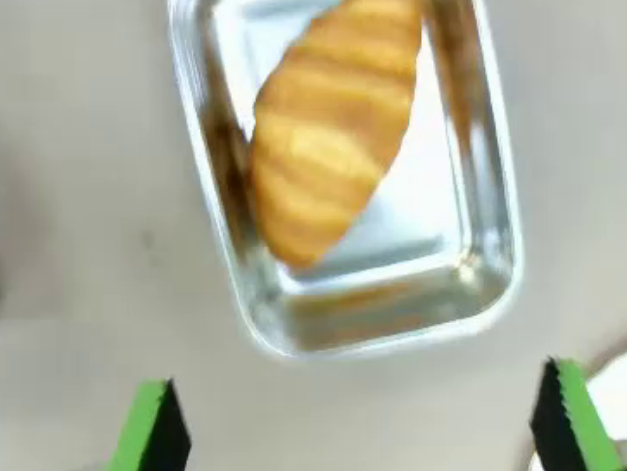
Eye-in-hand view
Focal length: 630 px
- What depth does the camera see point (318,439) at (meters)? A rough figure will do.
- The camera is 0.35 m from point (318,439).
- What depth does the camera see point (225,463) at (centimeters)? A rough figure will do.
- I'd estimate 36 cm.
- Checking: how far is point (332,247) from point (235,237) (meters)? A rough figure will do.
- That's roughly 0.06 m.
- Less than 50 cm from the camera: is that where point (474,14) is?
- Yes.
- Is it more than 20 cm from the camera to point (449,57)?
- Yes.
